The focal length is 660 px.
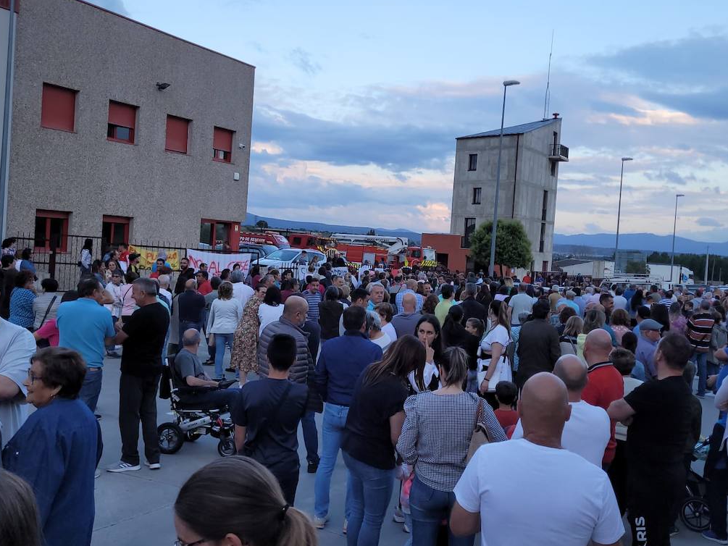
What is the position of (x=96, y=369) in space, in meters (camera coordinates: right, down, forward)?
(-2.63, 0.96, 6.59)

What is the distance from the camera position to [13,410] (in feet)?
12.5

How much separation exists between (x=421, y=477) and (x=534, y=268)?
5611 cm

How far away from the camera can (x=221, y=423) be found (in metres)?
7.65

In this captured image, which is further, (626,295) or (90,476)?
(626,295)

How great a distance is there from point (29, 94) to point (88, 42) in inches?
109

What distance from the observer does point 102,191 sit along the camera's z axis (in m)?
22.4

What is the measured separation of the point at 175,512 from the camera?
1960mm

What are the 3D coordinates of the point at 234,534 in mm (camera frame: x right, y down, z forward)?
(-365, 738, 1874)

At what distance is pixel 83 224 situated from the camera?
2203 centimetres

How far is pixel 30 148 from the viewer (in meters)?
20.1

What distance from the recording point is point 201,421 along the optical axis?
7.72m

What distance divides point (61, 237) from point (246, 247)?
1442 centimetres

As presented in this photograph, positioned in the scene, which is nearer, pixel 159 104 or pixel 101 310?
pixel 101 310

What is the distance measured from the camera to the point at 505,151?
5727 centimetres

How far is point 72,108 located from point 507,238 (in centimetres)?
3218

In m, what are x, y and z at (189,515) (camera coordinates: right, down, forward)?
(-0.50, 0.70, 1.90)

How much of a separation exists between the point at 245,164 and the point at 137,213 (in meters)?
5.59

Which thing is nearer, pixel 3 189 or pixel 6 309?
pixel 6 309

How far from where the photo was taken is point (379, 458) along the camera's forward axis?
4711 mm

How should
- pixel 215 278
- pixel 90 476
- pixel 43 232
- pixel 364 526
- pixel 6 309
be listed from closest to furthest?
pixel 90 476
pixel 364 526
pixel 6 309
pixel 215 278
pixel 43 232

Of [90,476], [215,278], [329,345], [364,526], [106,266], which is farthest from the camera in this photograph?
[106,266]

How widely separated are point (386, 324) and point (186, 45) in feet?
65.1
